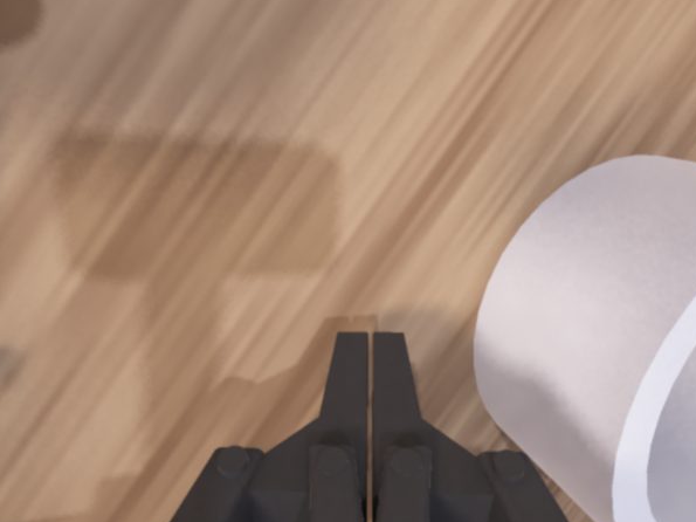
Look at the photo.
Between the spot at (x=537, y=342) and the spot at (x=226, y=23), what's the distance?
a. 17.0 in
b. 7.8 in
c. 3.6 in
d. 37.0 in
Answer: c.
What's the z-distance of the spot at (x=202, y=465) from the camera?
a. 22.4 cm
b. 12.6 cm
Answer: b.
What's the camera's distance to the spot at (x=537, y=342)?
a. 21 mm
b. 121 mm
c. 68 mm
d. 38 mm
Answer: b.
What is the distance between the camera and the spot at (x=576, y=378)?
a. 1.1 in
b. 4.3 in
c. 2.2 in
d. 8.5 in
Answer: b.
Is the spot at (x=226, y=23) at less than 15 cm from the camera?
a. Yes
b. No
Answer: a.
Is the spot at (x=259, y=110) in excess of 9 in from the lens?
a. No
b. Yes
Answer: a.
